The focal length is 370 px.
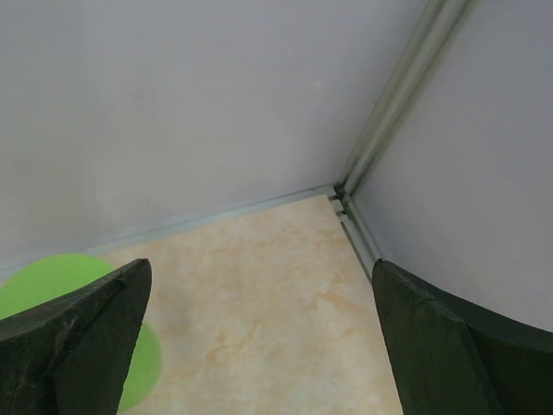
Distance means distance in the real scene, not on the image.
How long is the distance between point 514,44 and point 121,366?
0.386m

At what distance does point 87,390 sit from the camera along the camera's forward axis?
0.094 meters

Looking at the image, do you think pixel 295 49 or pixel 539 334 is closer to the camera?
pixel 539 334

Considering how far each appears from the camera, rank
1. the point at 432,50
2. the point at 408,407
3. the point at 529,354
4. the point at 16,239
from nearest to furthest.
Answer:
the point at 529,354 → the point at 408,407 → the point at 432,50 → the point at 16,239

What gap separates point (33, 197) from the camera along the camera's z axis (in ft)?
1.318

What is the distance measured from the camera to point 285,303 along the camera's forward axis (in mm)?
503

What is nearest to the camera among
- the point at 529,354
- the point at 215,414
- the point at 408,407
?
the point at 529,354

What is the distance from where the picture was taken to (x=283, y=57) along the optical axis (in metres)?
0.362

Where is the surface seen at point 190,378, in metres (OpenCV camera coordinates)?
(-0.104, 0.206, 0.441)

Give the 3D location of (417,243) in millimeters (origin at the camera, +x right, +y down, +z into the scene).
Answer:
(197, 50, 518)

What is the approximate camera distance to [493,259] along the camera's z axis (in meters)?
0.405

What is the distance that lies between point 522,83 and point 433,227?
7.98 inches

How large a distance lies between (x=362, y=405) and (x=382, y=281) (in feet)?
1.276

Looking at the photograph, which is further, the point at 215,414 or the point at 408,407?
the point at 215,414

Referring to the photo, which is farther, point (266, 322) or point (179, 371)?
point (266, 322)

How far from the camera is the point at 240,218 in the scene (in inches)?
21.90

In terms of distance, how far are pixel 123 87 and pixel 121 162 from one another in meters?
0.105

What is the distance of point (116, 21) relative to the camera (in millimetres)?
274

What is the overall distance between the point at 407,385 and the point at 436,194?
39.1cm

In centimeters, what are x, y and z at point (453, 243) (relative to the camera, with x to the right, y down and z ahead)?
(21.7, 4.4, 45.5)

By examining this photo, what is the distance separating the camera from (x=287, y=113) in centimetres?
43.8

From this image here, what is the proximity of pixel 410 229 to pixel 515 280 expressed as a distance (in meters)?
0.160

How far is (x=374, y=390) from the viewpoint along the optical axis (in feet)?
1.521
